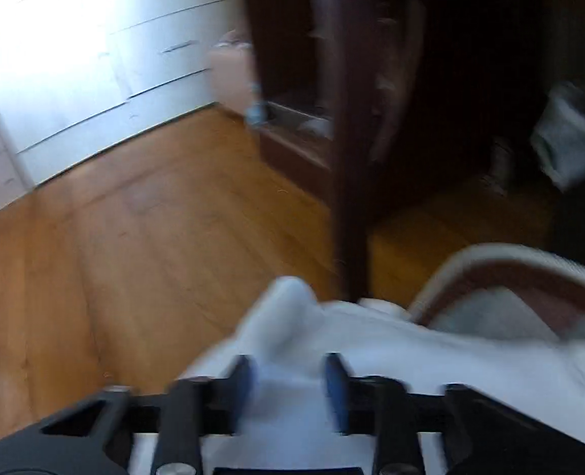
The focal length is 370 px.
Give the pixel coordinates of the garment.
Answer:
(393, 342)

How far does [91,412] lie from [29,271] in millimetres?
772

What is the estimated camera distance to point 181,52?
3.280ft

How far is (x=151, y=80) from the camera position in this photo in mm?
1002

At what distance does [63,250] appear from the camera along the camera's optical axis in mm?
683

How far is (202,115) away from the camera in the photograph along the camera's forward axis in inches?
45.33

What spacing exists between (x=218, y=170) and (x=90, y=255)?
1.092 ft

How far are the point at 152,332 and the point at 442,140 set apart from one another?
0.52m

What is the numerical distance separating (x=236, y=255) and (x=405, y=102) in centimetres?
34.4

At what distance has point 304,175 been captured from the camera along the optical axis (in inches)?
25.85

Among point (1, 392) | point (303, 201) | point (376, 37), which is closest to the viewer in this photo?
point (376, 37)

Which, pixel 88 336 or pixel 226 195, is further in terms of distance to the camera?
pixel 226 195

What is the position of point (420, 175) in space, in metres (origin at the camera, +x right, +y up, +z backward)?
(0.207, 0.103, -0.584)

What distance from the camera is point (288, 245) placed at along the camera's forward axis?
58.0 centimetres

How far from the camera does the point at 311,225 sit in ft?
2.01

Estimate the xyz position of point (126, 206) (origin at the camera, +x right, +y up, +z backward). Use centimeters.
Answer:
(-36.0, 7.4, -76.7)

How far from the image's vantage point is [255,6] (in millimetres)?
644

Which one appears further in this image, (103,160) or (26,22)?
(103,160)
